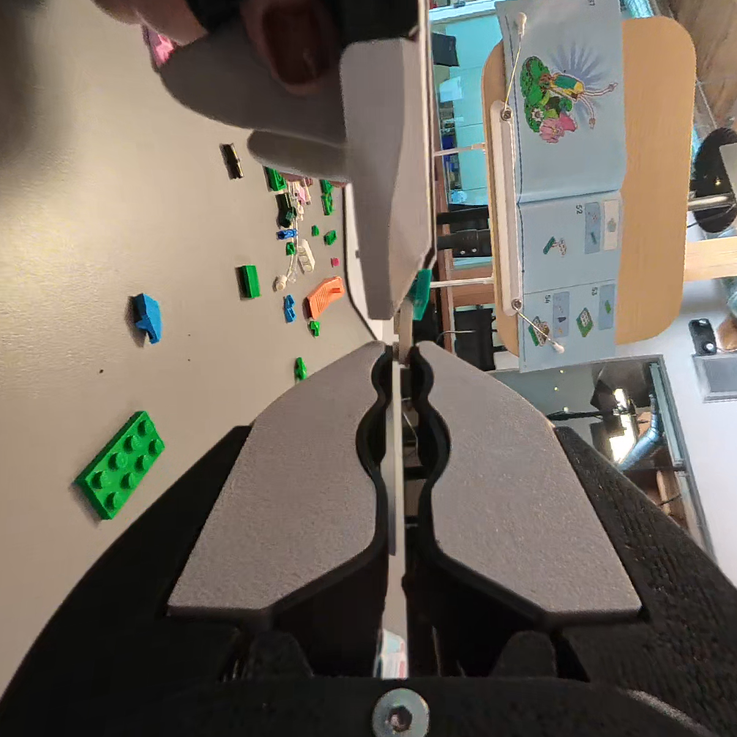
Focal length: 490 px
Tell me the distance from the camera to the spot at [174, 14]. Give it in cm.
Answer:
approx. 12.5 centimetres
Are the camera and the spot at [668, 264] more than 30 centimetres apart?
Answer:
yes
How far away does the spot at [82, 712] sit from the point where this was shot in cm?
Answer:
approx. 5.5 centimetres
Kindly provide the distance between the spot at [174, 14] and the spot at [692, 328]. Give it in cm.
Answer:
approx. 461.1 centimetres
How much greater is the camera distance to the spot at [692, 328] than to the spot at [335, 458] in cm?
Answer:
approx. 376.0 centimetres
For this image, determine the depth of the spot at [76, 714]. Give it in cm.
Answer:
approx. 5.5 centimetres
